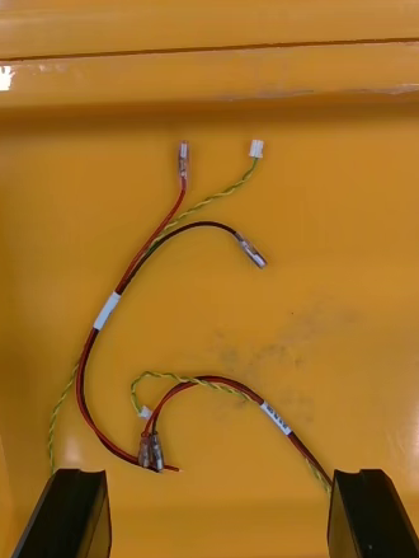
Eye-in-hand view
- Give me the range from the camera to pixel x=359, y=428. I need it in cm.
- Pixel x=359, y=428 sits about 28.6 cm away.
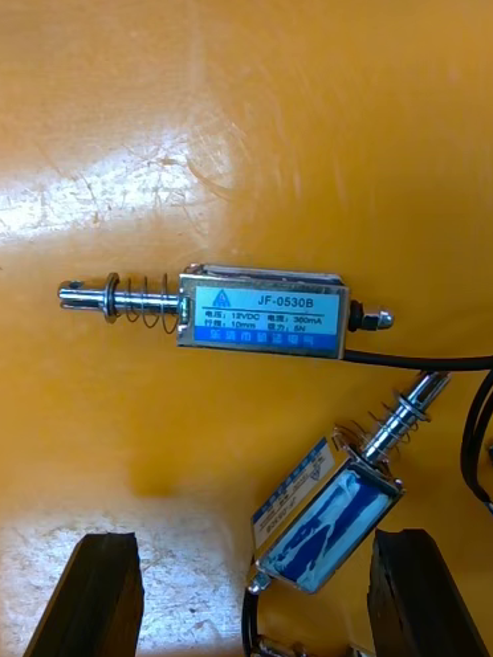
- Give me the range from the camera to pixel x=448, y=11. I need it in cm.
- Pixel x=448, y=11 sits about 9.3 cm away.
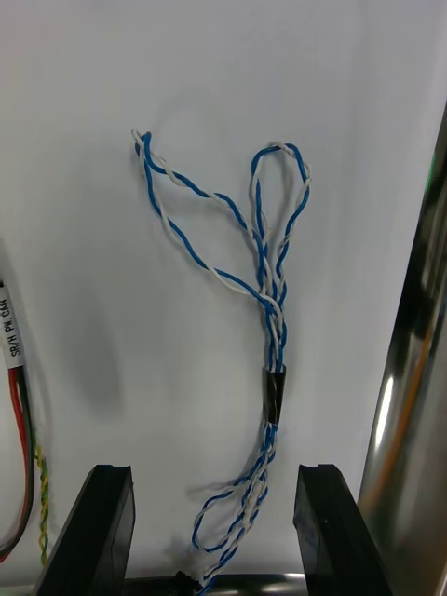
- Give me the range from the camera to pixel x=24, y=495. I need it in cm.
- Pixel x=24, y=495 sits about 12.9 cm away.
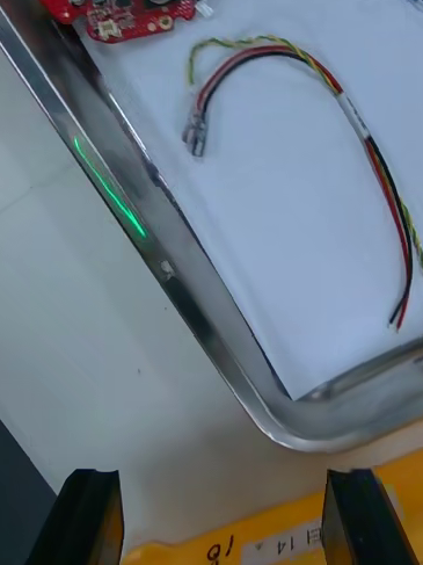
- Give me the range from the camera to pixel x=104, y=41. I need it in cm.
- Pixel x=104, y=41 sits about 20.8 cm away.
